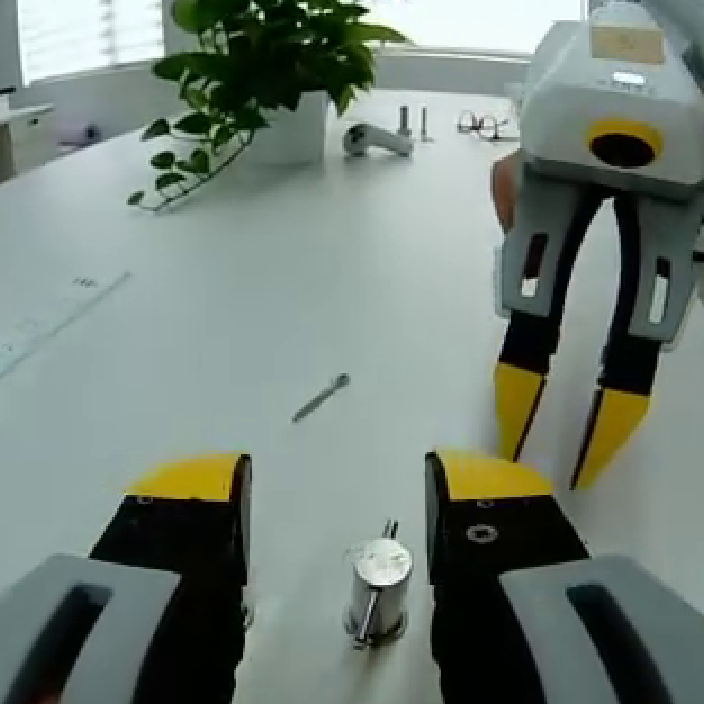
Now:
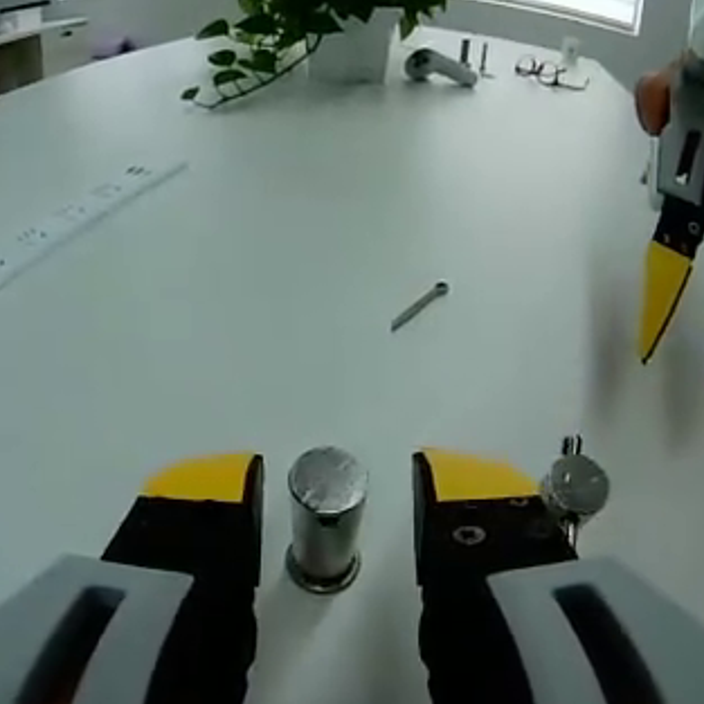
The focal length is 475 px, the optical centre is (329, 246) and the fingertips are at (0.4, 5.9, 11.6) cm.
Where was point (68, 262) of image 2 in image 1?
[37, 368]
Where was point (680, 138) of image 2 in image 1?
[523, 245]
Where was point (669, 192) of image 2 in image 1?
[514, 307]
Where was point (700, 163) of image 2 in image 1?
[548, 268]
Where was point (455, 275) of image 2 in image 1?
[373, 359]
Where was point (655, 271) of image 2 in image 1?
[504, 391]
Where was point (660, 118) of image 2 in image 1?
[508, 218]
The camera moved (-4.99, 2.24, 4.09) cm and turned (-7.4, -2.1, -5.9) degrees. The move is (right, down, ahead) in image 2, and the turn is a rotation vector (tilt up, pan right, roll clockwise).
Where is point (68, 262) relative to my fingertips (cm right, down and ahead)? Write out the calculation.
Same point in image 1: (37, 368)
Lens distortion: too large to triangulate
Estimated depth ≈ 28.4 cm
Right of the camera ≈ -17.5 cm
Down from the camera ≈ 1.0 cm
Offset = (right, down, depth) - fingertips = (-17.5, 1.0, 28.4) - (0.4, 5.9, 11.6) = (-17.9, -4.9, 16.8) cm
Between the fingers? no
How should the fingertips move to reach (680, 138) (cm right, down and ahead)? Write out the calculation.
Same point in image 1: (523, 245)
Lens distortion: too large to triangulate
Estimated depth ≈ 16.0 cm
Right of the camera ≈ 15.1 cm
Down from the camera ≈ -4.7 cm
Offset = (right, down, depth) - fingertips = (15.1, -4.7, 16.0) - (0.4, 5.9, 11.6) = (14.7, -10.6, 4.4) cm
Between the fingers? no
